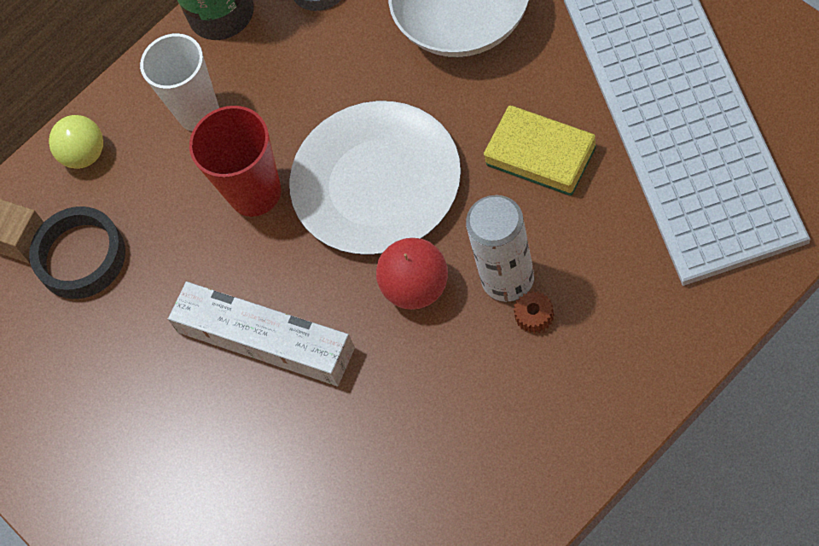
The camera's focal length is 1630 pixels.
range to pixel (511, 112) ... 1.7 metres
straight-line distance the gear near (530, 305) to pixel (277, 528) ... 0.3 metres
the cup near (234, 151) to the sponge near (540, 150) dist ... 0.3 metres
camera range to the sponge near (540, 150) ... 1.6 metres
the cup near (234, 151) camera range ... 1.7 metres
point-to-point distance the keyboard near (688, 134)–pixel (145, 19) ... 1.0 metres
